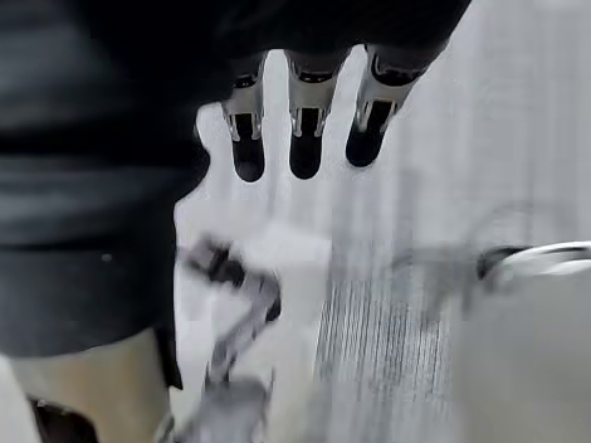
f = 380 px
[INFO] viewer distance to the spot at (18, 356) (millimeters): 58
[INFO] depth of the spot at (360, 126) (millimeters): 149
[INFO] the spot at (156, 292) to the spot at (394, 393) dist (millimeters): 574
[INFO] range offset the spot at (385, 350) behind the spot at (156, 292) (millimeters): 505
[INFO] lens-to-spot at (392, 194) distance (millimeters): 581
